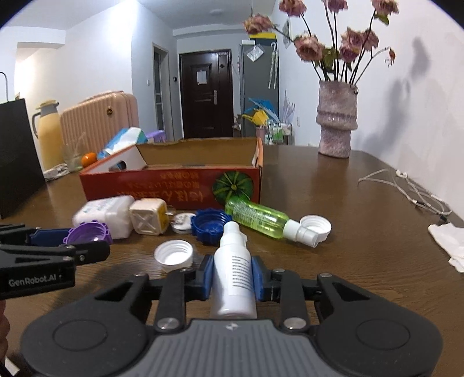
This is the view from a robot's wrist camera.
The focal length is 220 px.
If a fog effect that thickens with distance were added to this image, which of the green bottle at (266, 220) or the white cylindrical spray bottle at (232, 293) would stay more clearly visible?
the white cylindrical spray bottle

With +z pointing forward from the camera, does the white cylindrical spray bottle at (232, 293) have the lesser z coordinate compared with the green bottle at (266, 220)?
yes

